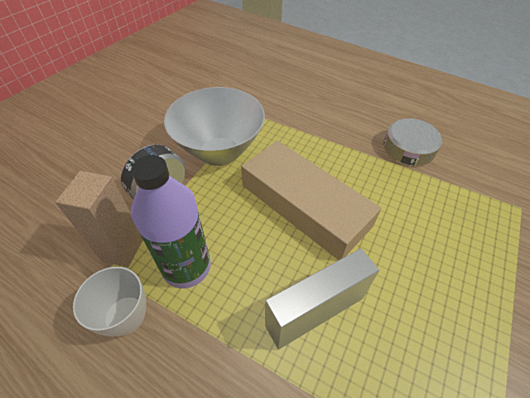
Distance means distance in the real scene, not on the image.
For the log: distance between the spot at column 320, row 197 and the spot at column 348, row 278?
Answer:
~13.5 cm
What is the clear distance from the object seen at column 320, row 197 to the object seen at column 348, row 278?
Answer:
~2.4 cm
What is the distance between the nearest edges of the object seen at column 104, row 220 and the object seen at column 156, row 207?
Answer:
~3.9 cm
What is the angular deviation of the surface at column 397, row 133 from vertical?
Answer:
~89 deg
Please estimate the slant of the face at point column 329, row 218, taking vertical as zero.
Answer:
~90 deg
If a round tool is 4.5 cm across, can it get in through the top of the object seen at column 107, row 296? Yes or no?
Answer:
yes
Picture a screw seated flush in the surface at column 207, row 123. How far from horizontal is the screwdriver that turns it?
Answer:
~33 deg
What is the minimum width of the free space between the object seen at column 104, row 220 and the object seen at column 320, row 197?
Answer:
~16.1 cm
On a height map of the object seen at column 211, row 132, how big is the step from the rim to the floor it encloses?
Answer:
~7.2 cm
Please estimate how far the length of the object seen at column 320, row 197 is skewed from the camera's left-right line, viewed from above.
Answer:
~44 deg
